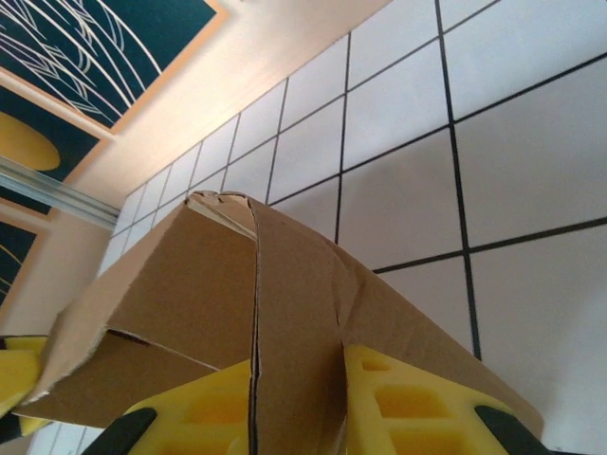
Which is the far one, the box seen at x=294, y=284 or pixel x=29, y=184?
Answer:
pixel x=29, y=184
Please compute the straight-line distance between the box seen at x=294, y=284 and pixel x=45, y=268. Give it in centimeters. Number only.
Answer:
84.1
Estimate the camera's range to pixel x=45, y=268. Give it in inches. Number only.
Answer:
29.4
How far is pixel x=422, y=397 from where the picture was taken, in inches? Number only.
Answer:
2.7
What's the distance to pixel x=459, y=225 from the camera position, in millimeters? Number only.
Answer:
228
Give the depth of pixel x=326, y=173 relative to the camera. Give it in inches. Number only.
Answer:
13.5
